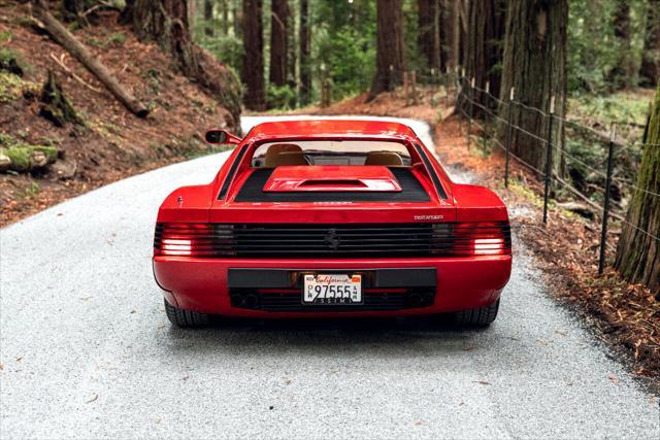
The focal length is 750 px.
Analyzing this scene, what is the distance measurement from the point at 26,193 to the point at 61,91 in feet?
11.6

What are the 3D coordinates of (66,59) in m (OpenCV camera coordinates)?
(-5.83, -3.56, 16.56)

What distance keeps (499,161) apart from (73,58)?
9851mm

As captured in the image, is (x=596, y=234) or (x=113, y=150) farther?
(x=113, y=150)

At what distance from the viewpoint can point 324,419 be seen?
362 centimetres

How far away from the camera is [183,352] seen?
4598 millimetres

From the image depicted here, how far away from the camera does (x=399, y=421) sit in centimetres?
358

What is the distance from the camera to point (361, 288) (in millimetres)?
4340

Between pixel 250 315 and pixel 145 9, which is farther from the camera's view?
pixel 145 9

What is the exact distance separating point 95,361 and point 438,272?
2.11m

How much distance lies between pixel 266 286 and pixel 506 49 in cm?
1017

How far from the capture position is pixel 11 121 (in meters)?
12.0

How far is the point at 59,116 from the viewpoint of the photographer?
13.0 metres

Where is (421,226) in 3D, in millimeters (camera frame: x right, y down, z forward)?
(532, 36, 4359)

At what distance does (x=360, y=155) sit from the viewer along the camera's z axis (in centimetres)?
663

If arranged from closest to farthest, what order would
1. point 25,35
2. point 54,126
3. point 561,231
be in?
point 561,231, point 54,126, point 25,35

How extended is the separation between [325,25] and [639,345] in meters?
48.2

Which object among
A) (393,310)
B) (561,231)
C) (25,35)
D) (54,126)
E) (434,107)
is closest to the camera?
(393,310)

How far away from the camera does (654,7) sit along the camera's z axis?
2417 cm

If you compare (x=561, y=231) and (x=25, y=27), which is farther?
(x=25, y=27)

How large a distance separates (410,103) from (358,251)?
24521mm

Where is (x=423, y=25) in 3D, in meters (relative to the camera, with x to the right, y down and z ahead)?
(4.61, -9.63, 36.97)

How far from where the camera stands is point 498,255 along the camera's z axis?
445 cm
